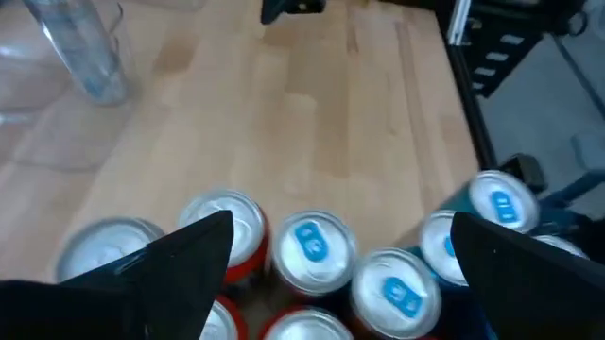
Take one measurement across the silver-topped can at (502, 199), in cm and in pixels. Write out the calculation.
Actual size ≈ 5.7 cm
Edge pixels: (462, 187), (539, 210)
Size in the image = √((539 − 462)² + (210 − 187)²) = 80 px
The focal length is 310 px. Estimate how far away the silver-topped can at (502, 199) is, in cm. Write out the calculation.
Depth = focal length × actual size / size in the image = 310 × 5.7 / 80 = 22.1 cm
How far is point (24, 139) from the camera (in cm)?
33.9
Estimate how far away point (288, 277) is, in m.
0.181
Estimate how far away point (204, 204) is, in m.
0.207
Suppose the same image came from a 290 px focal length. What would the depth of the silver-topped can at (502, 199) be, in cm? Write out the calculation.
Depth = focal length × actual size / size in the image = 290 × 5.7 / 80 = 20.7 cm
